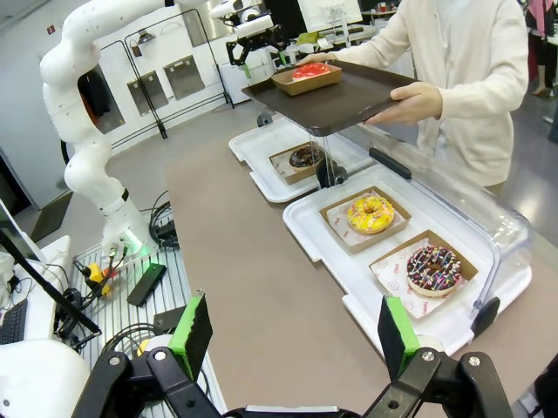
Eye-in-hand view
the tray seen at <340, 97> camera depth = 60 cm
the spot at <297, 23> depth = 344 cm
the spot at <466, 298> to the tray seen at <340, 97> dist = 44 cm
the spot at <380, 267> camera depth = 51 cm
